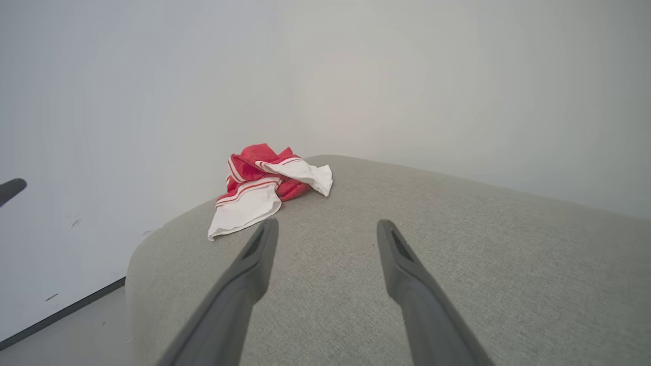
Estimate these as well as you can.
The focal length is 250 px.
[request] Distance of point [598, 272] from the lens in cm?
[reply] Around 20.5cm.
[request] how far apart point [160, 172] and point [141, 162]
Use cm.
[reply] Around 7.3cm.
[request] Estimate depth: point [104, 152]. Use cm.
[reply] Around 86.2cm.
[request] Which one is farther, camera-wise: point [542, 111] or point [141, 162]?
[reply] Point [141, 162].
